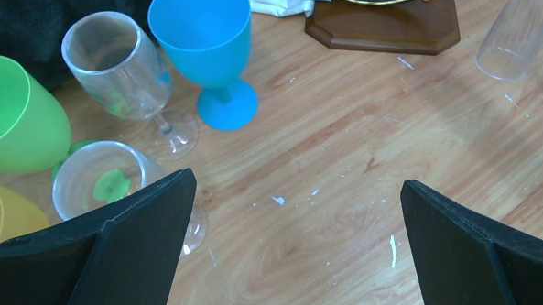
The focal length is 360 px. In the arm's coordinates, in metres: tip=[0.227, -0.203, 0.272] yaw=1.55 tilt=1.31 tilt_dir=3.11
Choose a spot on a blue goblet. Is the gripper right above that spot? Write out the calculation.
Blue goblet: pixel (200, 15)
Spot straight below the gripper: (290, 259)
Gap right in the image: about -0.095 m
Gap up in the image: about 0.204 m
Image right, in the arm's axes = (cos(yaw), sin(yaw)) = (cos(1.55), sin(1.55)) = (0.021, 1.000)
Image up, in the arm's axes = (-sin(yaw), cos(yaw)) = (-1.000, 0.021)
Move = gap right * image right + gap up * image up = -0.095 * (0.021, 1.000) + 0.204 * (-1.000, 0.021) = (-0.206, -0.091) m
New position = tip + move = (0.227, -0.203) + (-0.206, -0.091) = (0.021, -0.294) m
Length of the move = sqrt((-0.206)^2 + (-0.091)^2) = 0.225 m
Lined up (within 0.02 m)? 0.225 >= 0.02, so no
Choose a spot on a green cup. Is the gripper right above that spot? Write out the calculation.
Green cup: pixel (35, 131)
Spot straight below the gripper: (290, 259)
Gap right in the image: about -0.199 m
Gap up in the image: about 0.069 m
Image right, in the arm's axes = (cos(yaw), sin(yaw)) = (cos(1.55), sin(1.55)) = (0.021, 1.000)
Image up, in the arm's axes = (-sin(yaw), cos(yaw)) = (-1.000, 0.021)
Move = gap right * image right + gap up * image up = -0.199 * (0.021, 1.000) + 0.069 * (-1.000, 0.021) = (-0.073, -0.198) m
New position = tip + move = (0.227, -0.203) + (-0.073, -0.198) = (0.154, -0.401) m
Length of the move = sqrt((-0.073)^2 + (-0.198)^2) = 0.211 m
Lined up (within 0.02 m)? 0.211 >= 0.02, so no
